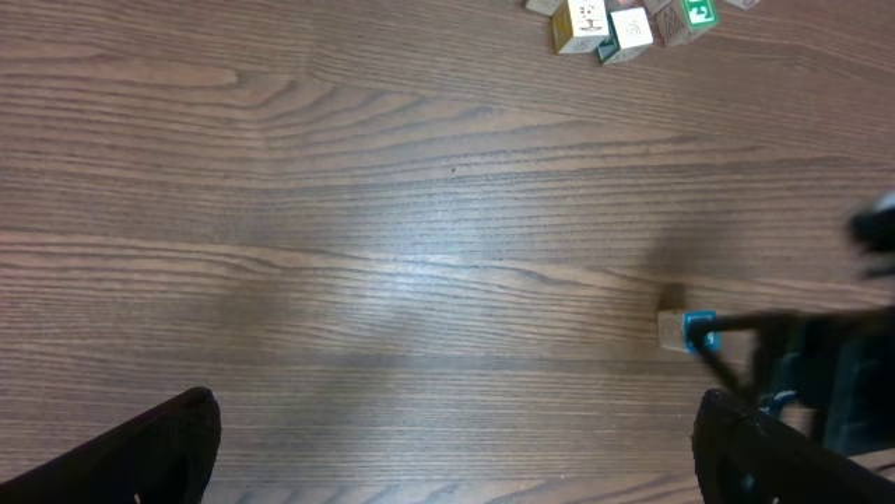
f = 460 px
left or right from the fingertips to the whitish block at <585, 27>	right
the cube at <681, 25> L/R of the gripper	right
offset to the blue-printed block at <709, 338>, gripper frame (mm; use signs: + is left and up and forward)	(-170, -106, 169)
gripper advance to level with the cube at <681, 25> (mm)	343
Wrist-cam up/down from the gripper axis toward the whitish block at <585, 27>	up
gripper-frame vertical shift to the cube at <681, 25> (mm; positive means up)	77
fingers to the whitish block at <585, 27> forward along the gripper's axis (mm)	312
